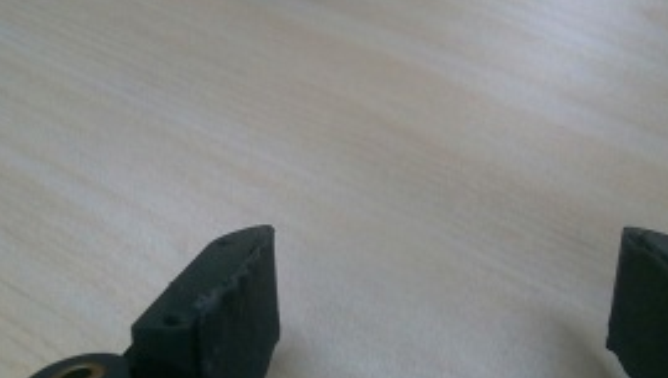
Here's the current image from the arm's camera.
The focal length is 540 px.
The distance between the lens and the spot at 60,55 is 17cm.
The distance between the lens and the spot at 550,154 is 14cm.
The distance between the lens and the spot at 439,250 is 12cm.
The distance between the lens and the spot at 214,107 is 15cm.
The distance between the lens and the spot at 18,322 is 12cm.
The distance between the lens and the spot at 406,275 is 12cm.
